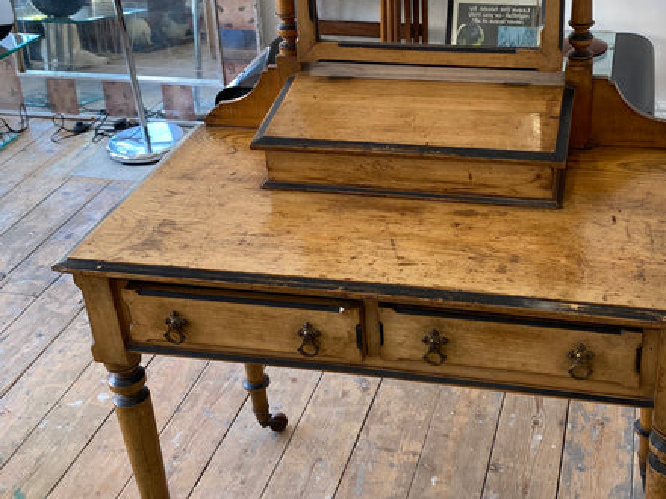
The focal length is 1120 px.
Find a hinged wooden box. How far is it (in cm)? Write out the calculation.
Position in the image: (418, 138)
Endpoints: (258, 132), (566, 144)
Span in pixels = sqrt((566 - 258)^2 + (144 - 132)^2) = 308 px
True span: about 44.0 cm
Depth = focal length * true span / span in pixels = 1120 * 44.0 / 308 = 160.0 cm
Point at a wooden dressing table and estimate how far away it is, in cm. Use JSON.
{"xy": [417, 242], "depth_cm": 146.8}
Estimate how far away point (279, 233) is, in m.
1.50
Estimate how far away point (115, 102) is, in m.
3.54
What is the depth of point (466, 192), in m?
1.57
